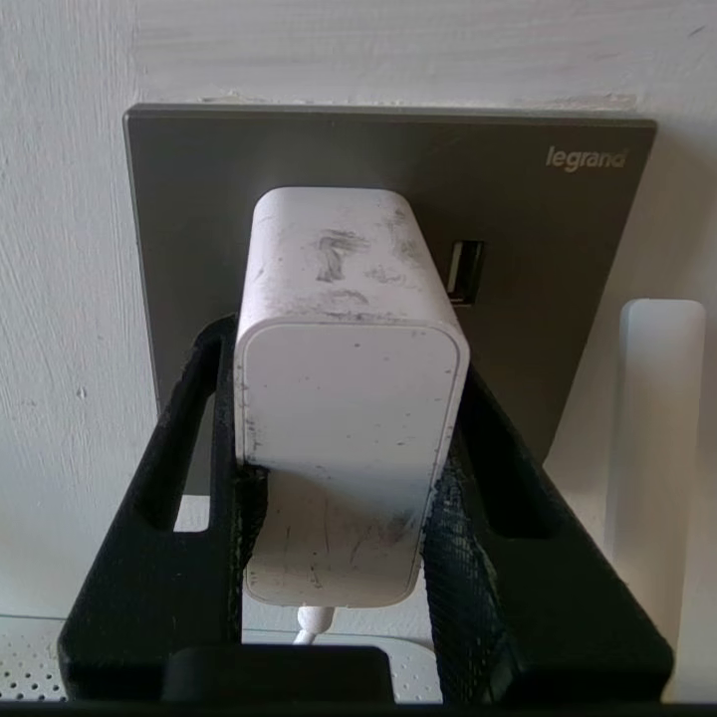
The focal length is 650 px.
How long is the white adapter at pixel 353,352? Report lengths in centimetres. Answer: 7.4 centimetres
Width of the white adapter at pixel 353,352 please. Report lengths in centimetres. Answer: 3.1 centimetres
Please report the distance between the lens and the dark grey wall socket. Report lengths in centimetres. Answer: 11.2 centimetres
